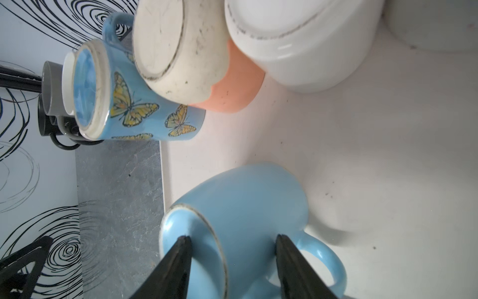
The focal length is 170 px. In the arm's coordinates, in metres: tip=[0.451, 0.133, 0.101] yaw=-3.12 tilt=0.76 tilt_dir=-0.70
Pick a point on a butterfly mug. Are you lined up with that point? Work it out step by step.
Butterfly mug: pixel (120, 110)
Going straight down, the gripper lands at: (231, 243)
Error right in the picture: about -0.103 m
Error up in the picture: about 0.081 m
Picture right, in the arm's axes = (cos(yaw), sin(yaw)) = (cos(-3.12), sin(-3.12)) = (-1.000, -0.022)
Picture up, in the arm's axes = (-sin(yaw), cos(yaw)) = (0.022, -1.000)
Move = error right * picture right + error up * picture up = -0.103 * (-1.000, -0.022) + 0.081 * (0.022, -1.000) = (0.105, -0.079) m
New position = tip + move = (0.451, 0.133) + (0.105, -0.079) = (0.556, 0.054) m
Length of the move = sqrt(0.105^2 + (-0.079)^2) = 0.131 m
Lined up (within 0.02 m)? 0.131 >= 0.02, so no
